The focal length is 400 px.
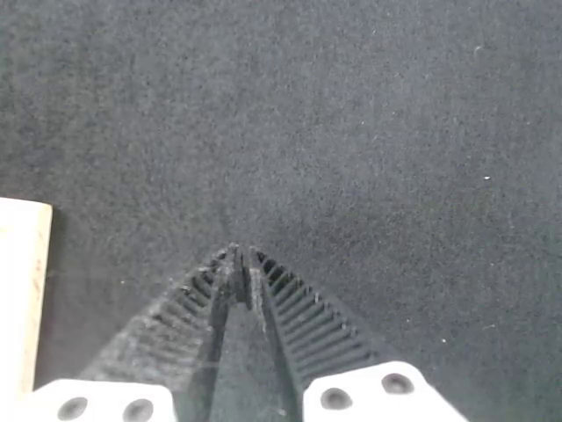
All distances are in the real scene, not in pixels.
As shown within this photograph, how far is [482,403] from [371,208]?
8.4 cm

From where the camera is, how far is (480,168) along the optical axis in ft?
0.485

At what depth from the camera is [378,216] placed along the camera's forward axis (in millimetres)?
146

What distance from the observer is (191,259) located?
14.2 centimetres

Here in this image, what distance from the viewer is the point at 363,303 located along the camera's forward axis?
0.478 feet

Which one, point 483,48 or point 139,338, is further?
point 483,48

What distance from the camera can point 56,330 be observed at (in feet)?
0.456

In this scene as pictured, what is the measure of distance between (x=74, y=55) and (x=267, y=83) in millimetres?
67

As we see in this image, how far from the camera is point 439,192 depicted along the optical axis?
147 millimetres

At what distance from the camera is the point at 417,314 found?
0.482 ft

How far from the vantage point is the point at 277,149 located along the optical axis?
0.143m

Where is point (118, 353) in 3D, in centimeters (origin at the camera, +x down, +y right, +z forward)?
(3.2, -3.3, 8.4)

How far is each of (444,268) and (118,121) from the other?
5.04 inches

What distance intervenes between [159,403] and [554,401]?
0.155m

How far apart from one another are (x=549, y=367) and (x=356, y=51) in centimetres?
13.8

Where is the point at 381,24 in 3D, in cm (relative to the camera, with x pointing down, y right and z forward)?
(-6.4, 3.8, 14.4)

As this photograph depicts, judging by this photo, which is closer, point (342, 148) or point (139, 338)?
point (139, 338)

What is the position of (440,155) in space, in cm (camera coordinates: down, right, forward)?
(-1.8, 6.0, 14.7)

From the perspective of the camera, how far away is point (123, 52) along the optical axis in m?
0.139

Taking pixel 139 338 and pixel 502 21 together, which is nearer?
pixel 139 338

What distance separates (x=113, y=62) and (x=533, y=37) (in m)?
0.153
